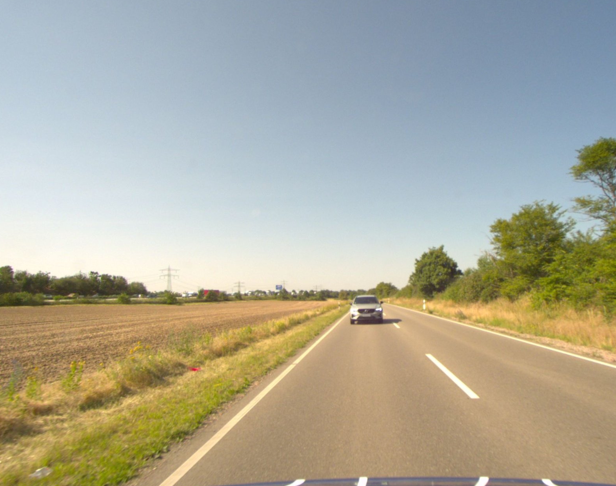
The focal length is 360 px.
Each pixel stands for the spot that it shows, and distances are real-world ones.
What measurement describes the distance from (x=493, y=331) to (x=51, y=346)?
18.5 metres

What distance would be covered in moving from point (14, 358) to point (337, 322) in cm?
1544

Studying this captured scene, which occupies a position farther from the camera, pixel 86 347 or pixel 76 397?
pixel 86 347

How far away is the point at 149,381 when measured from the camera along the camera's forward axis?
7.21 metres

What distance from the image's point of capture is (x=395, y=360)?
8590mm

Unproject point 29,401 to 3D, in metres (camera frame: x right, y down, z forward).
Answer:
(-4.11, 2.43, 5.81)

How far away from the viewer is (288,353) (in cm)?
1033

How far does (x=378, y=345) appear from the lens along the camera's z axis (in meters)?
11.3

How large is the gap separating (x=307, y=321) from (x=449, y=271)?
27.3 meters

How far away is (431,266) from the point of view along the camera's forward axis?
148 ft

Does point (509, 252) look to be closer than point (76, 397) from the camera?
No

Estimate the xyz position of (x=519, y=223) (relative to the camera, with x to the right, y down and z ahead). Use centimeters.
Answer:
(1214, -117, 1913)

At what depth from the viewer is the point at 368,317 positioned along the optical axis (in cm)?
1888

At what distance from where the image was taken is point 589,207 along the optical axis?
11629mm

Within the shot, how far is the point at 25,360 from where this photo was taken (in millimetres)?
12550

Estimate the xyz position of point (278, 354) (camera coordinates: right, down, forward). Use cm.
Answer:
(-79, 330, 1038)

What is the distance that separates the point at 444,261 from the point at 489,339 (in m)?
34.9

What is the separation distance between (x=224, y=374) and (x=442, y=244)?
44.2 m

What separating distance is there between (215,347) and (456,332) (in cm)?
953

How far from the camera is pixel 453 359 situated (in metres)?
8.22

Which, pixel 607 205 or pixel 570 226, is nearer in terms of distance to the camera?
pixel 607 205

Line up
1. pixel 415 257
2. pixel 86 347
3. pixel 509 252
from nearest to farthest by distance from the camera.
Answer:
pixel 86 347, pixel 509 252, pixel 415 257

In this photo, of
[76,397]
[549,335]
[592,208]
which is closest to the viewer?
[76,397]
